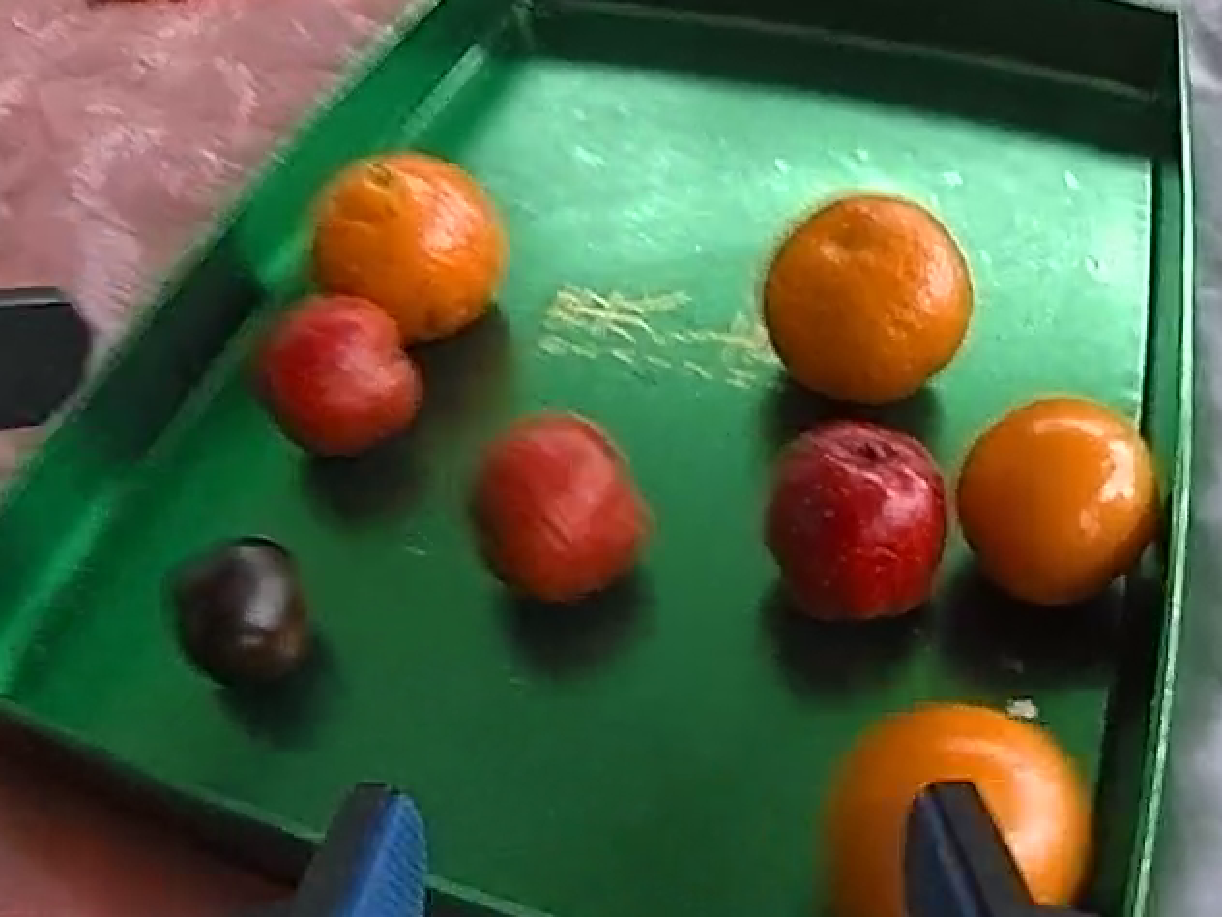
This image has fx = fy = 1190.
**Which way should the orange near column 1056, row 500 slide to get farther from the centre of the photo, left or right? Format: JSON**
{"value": "right"}

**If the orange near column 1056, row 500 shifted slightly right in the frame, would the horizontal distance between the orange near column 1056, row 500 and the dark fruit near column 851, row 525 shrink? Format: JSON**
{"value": "no"}

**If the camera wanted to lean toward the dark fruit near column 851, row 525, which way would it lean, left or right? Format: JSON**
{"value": "right"}

